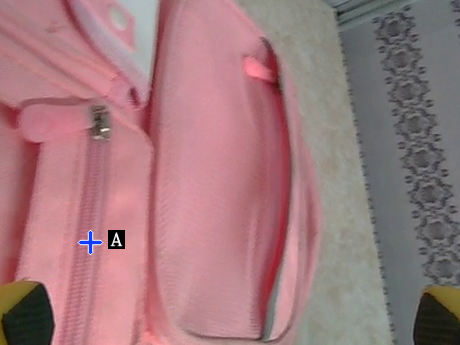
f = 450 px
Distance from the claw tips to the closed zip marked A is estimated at 101 mm.
